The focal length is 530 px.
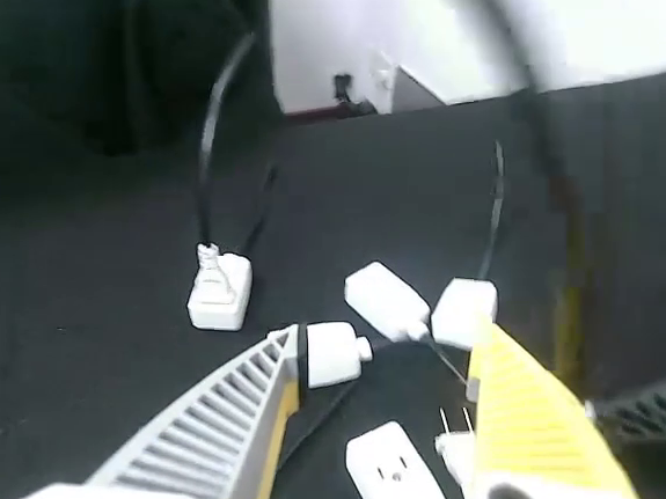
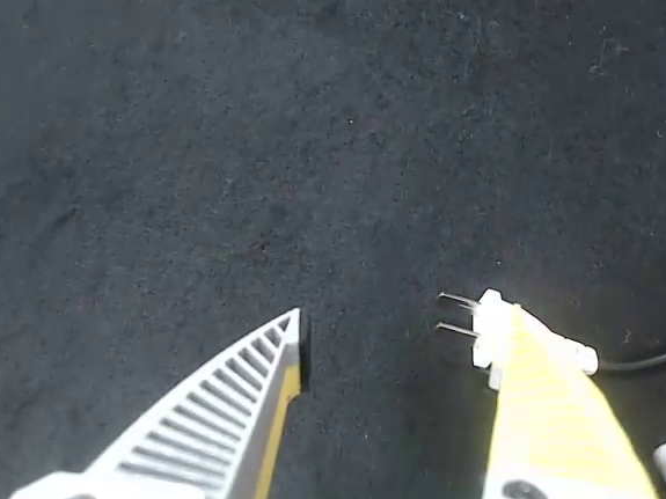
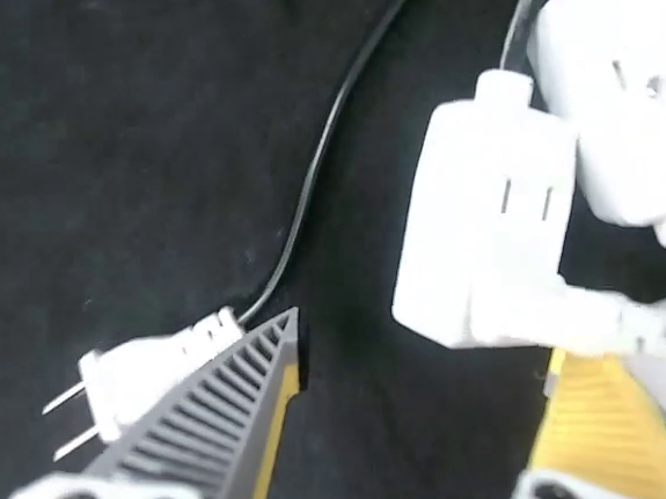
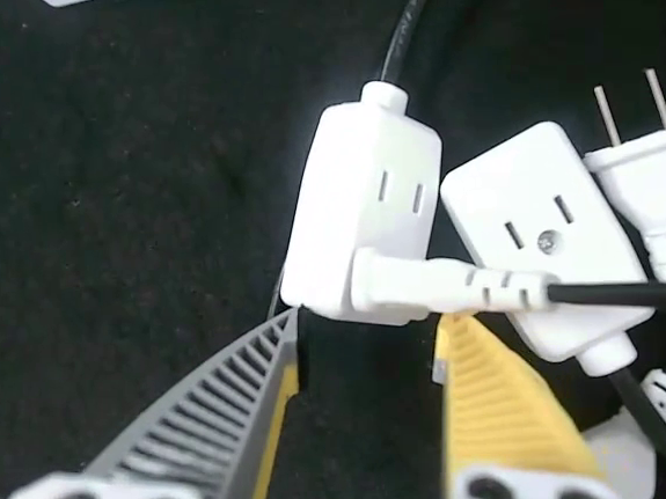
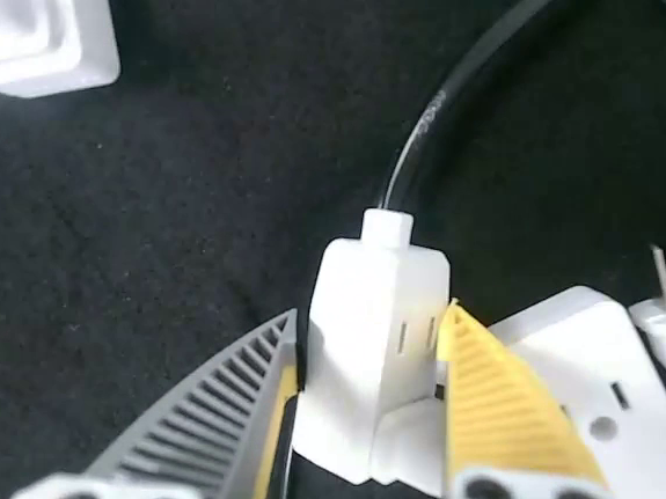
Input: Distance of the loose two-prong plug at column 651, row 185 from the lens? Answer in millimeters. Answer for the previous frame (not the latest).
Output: about 126 millimeters
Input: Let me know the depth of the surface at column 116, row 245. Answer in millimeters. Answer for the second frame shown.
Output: about 194 millimeters
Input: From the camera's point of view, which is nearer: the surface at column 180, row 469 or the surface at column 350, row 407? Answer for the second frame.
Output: the surface at column 180, row 469
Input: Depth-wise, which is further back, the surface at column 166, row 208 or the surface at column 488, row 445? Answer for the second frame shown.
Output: the surface at column 166, row 208
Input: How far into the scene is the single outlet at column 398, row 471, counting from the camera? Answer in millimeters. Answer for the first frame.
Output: about 242 millimeters
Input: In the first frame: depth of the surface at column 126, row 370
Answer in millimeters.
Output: about 299 millimeters
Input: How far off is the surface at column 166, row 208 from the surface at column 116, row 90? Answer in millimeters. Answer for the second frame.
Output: about 56 millimeters
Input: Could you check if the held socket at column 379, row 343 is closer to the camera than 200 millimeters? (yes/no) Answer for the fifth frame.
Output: yes
